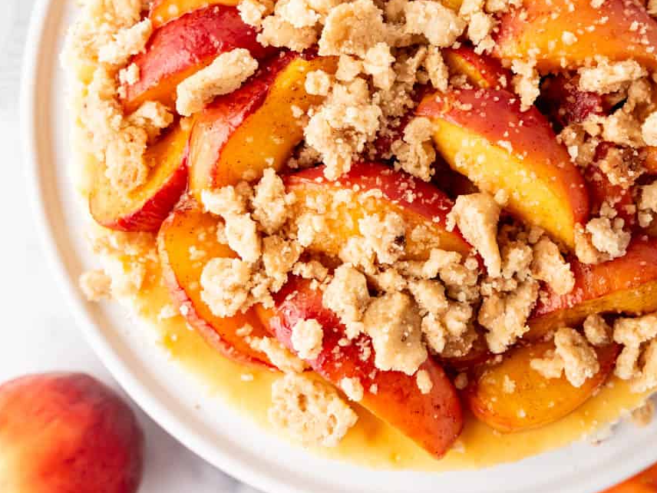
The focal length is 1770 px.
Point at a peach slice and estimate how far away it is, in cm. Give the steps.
Position in the image: (376, 384)
Edge pixels: (275, 300), (457, 437)
Size in the image = √((457 − 275)² + (437 − 300)²) = 228 px
Actual size ≈ 6.8 cm
Depth = focal length × actual size / size in the image = 1770 × 6.8 / 228 = 52.8 cm
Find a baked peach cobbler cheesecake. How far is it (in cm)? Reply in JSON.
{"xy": [431, 110], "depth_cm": 52.4}
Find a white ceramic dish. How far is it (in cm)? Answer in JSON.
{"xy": [553, 465], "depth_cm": 60.9}
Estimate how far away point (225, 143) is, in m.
0.52
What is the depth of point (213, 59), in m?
0.52
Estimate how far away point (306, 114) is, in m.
0.53
